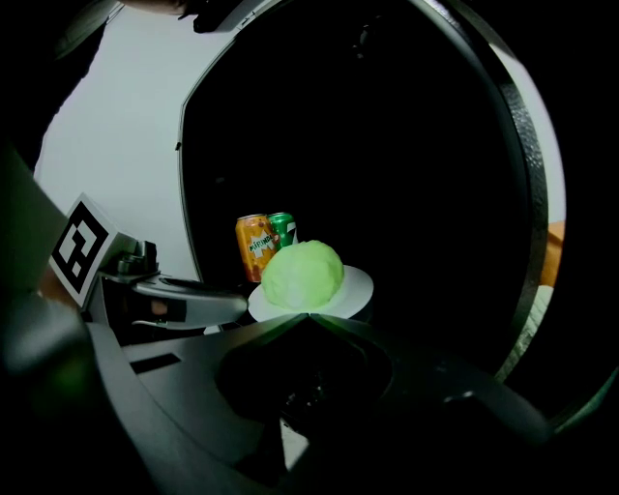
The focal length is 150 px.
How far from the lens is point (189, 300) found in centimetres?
9.3

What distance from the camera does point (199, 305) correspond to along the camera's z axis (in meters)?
0.101

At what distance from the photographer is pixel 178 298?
0.286ft

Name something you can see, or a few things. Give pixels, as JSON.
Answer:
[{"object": "green can", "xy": [282, 230]}, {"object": "cabbage", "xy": [303, 274]}]
